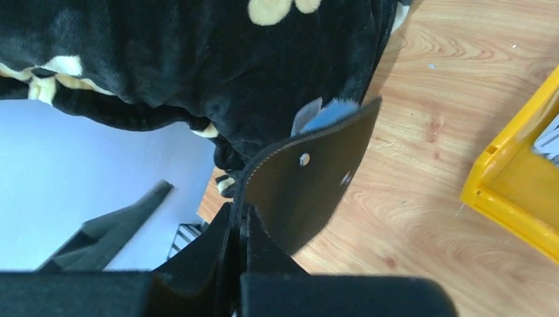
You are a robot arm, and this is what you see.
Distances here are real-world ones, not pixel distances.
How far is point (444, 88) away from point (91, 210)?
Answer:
Roughly 522 mm
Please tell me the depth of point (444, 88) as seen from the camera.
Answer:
Roughly 437 mm
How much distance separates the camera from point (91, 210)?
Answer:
Roughly 525 mm
